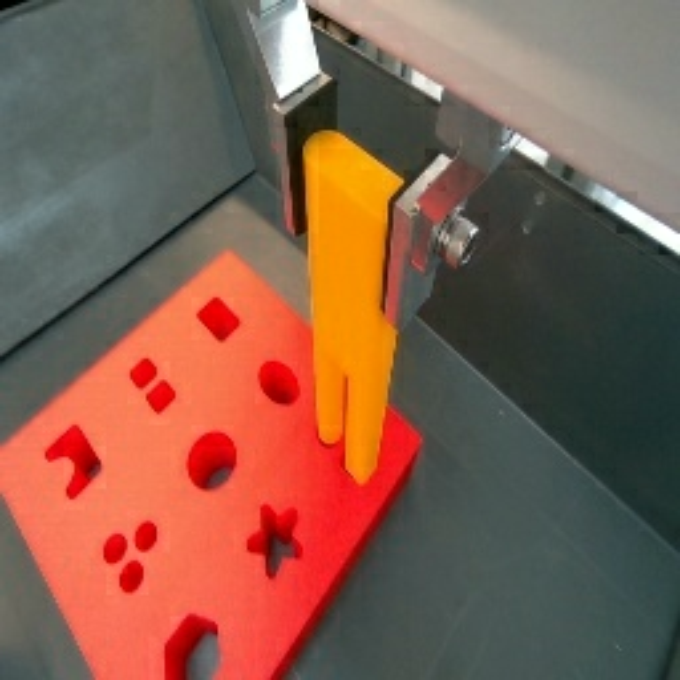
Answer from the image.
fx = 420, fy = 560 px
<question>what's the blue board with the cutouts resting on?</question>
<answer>board is red, on a grey surface</answer>
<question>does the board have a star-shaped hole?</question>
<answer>yes, it does</answer>
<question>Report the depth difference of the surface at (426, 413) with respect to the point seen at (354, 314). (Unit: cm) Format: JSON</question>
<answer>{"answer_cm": 22.8}</answer>
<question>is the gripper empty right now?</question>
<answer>No, it's holding a yellow-orange piece.</answer>
